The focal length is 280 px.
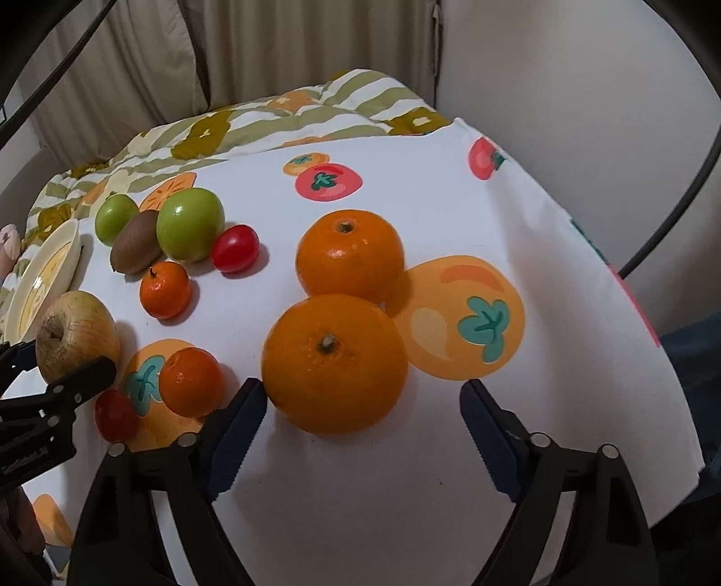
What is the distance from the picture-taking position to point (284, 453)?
0.120m

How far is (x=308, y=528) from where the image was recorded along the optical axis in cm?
9.9

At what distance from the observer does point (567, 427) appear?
0.366 ft

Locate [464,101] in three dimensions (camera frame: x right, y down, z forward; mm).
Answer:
(415, -826, 815)

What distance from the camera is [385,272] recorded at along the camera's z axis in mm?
135

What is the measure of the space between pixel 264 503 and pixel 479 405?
0.110 meters

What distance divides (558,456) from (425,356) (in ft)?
0.306

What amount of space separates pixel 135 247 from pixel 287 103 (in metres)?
0.920

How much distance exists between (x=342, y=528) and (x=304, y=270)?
0.427 feet

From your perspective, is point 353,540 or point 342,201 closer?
point 353,540

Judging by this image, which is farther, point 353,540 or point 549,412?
point 549,412

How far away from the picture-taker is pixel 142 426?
0.395 feet

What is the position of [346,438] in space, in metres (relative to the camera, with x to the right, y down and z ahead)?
(-0.007, 0.063, 0.124)

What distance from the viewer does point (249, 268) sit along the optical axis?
7.07 inches

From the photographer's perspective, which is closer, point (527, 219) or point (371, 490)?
point (371, 490)

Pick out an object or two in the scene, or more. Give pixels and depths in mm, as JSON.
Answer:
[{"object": "orange", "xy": [336, 362], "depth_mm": 94}]

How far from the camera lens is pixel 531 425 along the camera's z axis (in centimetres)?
12.1

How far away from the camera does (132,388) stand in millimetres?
133
